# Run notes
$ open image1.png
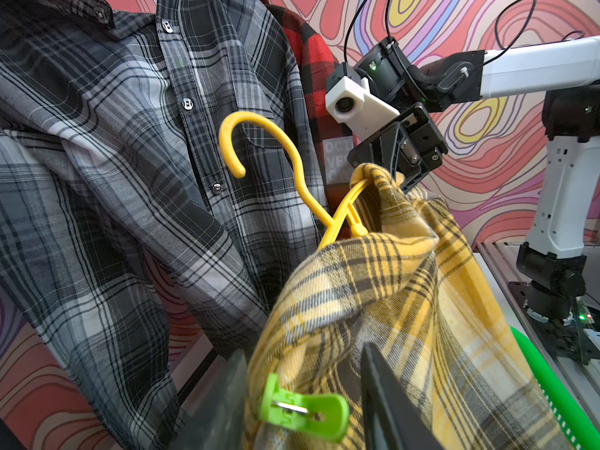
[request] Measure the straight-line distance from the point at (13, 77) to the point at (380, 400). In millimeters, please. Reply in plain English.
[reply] My estimate is 344 mm.
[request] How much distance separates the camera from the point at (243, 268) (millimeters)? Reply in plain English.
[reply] Approximately 298 mm.
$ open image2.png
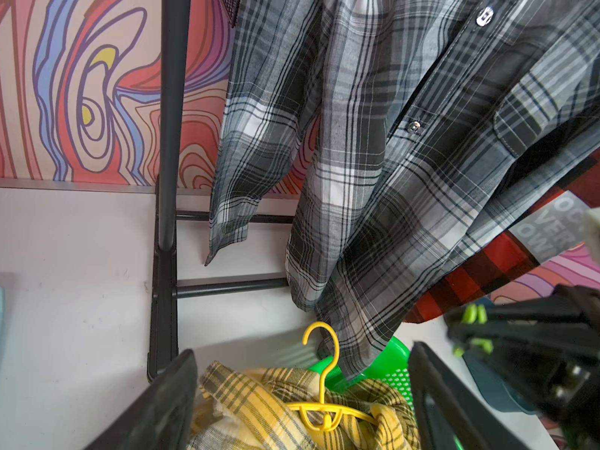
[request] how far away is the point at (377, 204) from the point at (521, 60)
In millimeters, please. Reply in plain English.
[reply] Around 185 mm.
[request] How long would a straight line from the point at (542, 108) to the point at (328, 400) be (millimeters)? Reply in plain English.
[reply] I'd say 378 mm.
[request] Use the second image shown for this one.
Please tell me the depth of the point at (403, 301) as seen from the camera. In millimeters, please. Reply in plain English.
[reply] Roughly 317 mm.
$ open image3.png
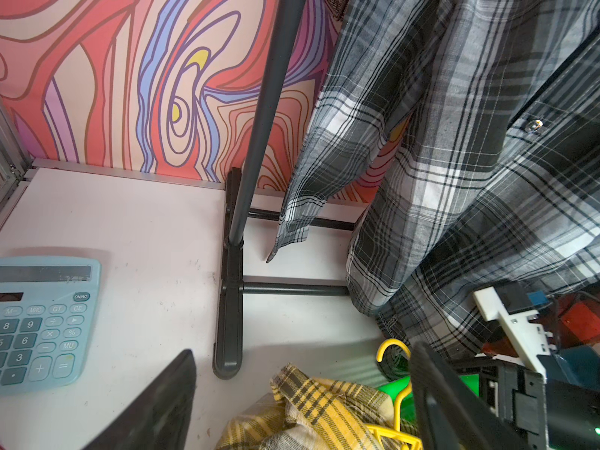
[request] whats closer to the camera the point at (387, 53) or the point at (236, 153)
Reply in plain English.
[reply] Going with the point at (387, 53).
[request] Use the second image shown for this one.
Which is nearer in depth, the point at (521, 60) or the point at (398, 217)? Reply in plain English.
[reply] The point at (521, 60) sits closer.
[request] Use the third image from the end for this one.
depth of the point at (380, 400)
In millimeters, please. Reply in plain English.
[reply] About 63 mm from the camera.
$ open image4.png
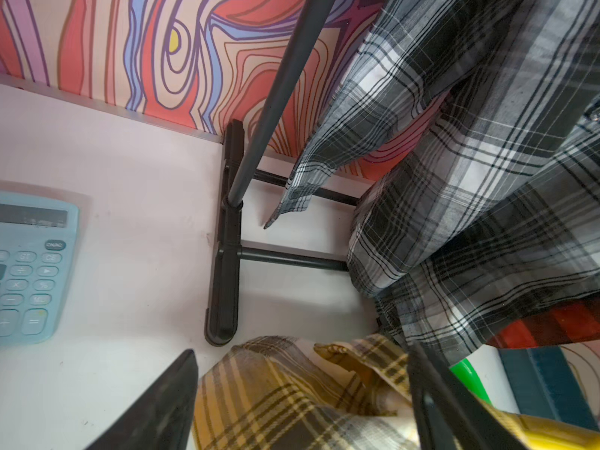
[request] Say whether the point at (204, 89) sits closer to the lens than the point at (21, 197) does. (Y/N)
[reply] N.
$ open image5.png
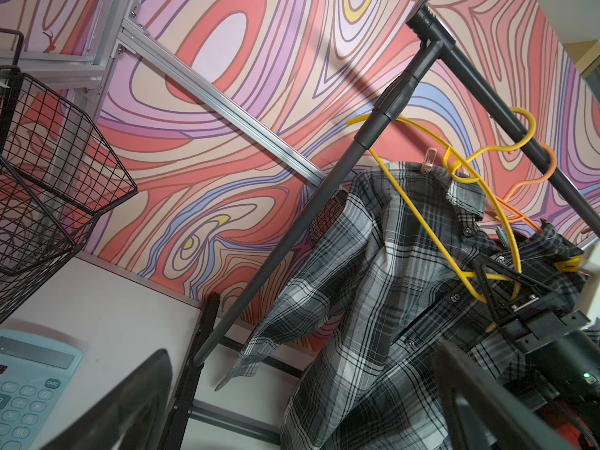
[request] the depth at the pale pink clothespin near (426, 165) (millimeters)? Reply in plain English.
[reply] 414 mm or so.
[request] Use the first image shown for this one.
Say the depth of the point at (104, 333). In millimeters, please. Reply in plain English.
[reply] Close to 285 mm.
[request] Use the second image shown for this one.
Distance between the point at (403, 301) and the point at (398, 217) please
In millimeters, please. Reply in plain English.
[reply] It's about 98 mm.
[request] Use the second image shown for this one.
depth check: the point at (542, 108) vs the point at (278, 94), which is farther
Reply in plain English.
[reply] The point at (278, 94) is more distant.
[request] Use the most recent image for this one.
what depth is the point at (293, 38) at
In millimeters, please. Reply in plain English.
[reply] 455 mm.
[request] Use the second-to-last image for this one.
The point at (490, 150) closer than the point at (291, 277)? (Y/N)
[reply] Y.
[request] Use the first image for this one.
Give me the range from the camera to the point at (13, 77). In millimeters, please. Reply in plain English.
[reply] Estimated at 208 mm.
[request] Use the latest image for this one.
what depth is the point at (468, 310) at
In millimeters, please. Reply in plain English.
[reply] Roughly 381 mm.
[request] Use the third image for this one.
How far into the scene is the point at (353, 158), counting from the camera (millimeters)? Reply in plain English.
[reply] That's 374 mm.
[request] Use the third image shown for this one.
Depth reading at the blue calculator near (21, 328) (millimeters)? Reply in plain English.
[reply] Roughly 292 mm from the viewpoint.
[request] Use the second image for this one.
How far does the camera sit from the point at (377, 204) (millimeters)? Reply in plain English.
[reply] 345 mm from the camera.
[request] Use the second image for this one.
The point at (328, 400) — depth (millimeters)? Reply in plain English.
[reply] Looks like 344 mm.
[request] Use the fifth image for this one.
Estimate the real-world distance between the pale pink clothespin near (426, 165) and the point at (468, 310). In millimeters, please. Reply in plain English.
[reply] Best guess: 215 mm.
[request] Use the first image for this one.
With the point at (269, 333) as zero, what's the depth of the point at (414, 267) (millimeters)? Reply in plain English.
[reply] That's about 50 mm.
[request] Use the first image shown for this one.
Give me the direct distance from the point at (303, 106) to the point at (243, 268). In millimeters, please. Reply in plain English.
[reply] ~221 mm
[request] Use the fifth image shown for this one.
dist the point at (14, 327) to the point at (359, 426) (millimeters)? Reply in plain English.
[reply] Approximately 597 mm.
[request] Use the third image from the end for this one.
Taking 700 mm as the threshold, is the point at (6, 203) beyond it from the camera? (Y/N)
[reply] N.
